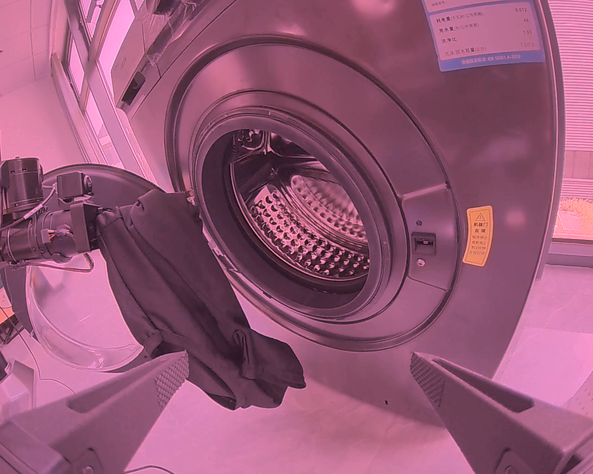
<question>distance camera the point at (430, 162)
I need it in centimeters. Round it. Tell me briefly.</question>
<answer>16 centimeters or so.</answer>
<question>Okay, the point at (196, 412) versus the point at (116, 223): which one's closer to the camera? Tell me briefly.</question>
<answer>The point at (116, 223), by the look of it.</answer>
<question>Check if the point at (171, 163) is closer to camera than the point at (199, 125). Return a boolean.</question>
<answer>False</answer>
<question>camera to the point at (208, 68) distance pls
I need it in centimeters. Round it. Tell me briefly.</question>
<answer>Maybe 22 centimeters.</answer>
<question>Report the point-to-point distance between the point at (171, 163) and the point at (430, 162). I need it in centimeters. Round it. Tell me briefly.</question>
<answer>Straight line: 39 centimeters.</answer>
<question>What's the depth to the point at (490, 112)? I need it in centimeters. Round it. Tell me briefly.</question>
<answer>It's 11 centimeters away.</answer>
